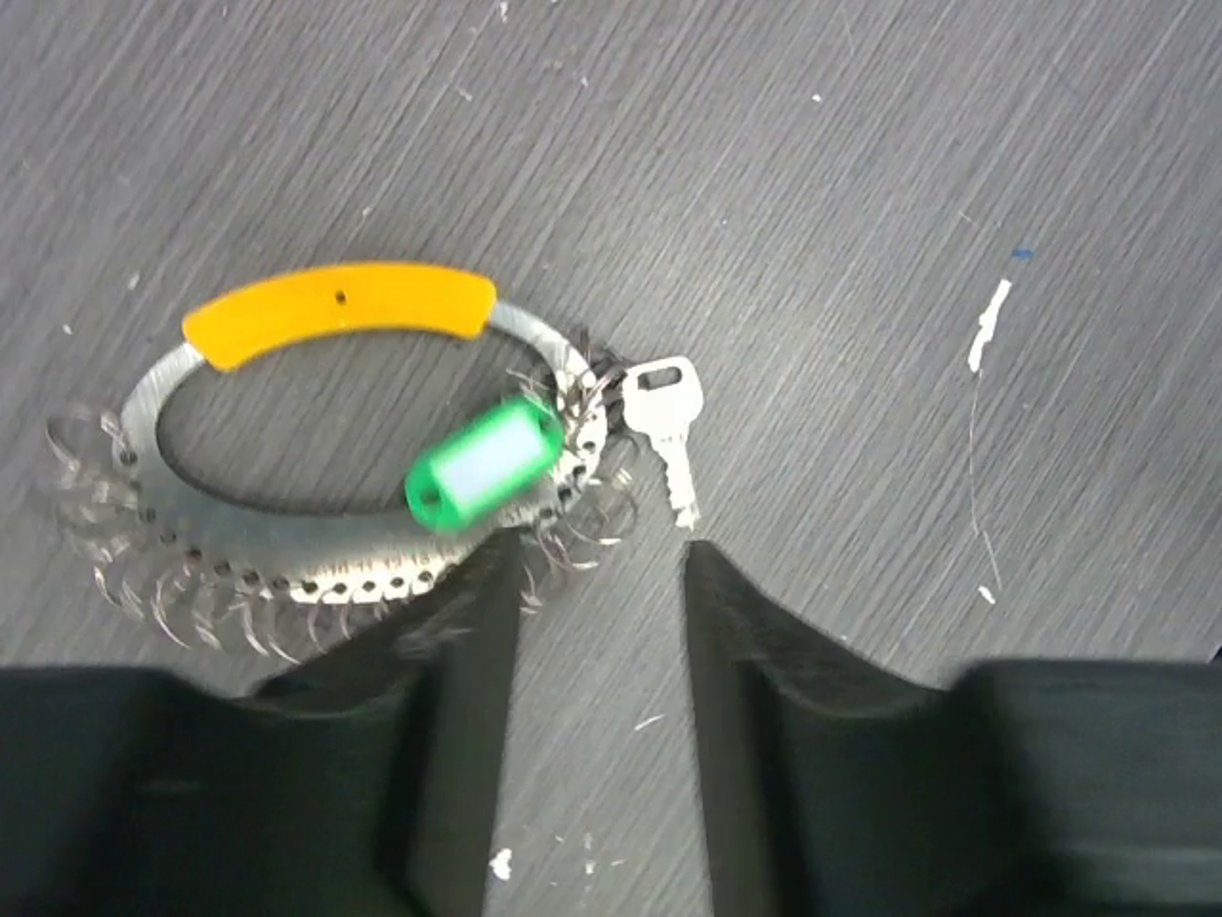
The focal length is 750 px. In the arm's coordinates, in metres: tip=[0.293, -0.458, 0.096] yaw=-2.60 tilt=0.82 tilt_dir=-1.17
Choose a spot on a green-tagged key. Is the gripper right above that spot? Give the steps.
Green-tagged key: at (484, 465)
Spot straight below the gripper: (561, 499)
Gap right in the image: about -0.023 m
Gap up in the image: about 0.012 m
Image right, in the arm's axes = (cos(yaw), sin(yaw)) = (cos(-2.60), sin(-2.60)) = (-0.857, -0.516)
Image up, in the arm's axes = (-sin(yaw), cos(yaw)) = (0.516, -0.857)
Move = gap right * image right + gap up * image up = -0.023 * (-0.857, -0.516) + 0.012 * (0.516, -0.857) = (0.026, 0.002) m
Target = tip + move = (0.293, -0.458) + (0.026, 0.002) = (0.319, -0.456) m
Distance to move = sqrt(0.026^2 + 0.002^2) = 0.026 m
Lined up (within 0.02 m)? 0.026 >= 0.02, so no
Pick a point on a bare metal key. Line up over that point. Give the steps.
Bare metal key: at (669, 432)
Spot straight below the gripper: (561, 499)
Gap right in the image: about 0.032 m
Gap up in the image: about 0.020 m
Image right, in the arm's axes = (cos(yaw), sin(yaw)) = (cos(-2.60), sin(-2.60)) = (-0.857, -0.516)
Image up, in the arm's axes = (-sin(yaw), cos(yaw)) = (0.516, -0.857)
Move = gap right * image right + gap up * image up = 0.032 * (-0.857, -0.516) + 0.020 * (0.516, -0.857) = (-0.017, -0.034) m
Target = tip + move = (0.293, -0.458) + (-0.017, -0.034) = (0.276, -0.492) m
Distance to move = sqrt((-0.017)^2 + (-0.034)^2) = 0.038 m
Lined up already (within 0.02 m)? 0.038 >= 0.02, so no
